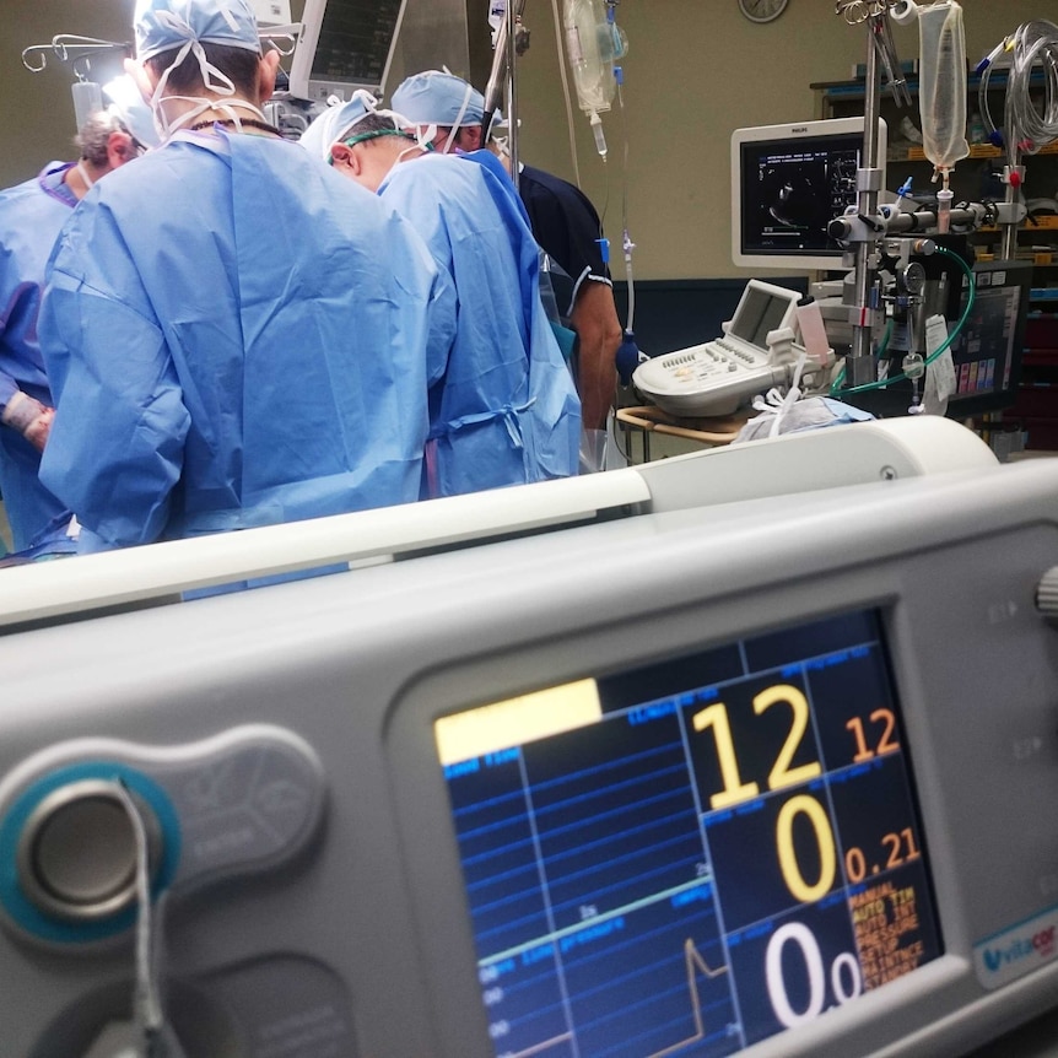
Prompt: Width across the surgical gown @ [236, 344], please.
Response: Looks like 2.5 ft.

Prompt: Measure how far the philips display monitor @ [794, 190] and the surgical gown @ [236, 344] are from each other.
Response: About 6.2 ft.

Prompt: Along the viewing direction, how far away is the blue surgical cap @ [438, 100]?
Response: That's 12.9 ft.

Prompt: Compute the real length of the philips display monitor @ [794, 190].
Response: Somewhere around 1.5 ft.

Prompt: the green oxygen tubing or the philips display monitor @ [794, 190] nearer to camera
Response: the green oxygen tubing

